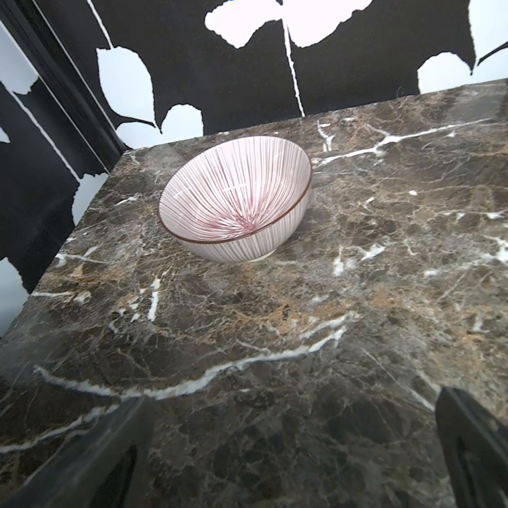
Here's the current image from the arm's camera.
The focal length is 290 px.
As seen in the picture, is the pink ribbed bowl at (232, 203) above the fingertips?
yes
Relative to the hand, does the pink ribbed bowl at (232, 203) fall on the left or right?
left
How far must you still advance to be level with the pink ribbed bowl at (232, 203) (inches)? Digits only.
7
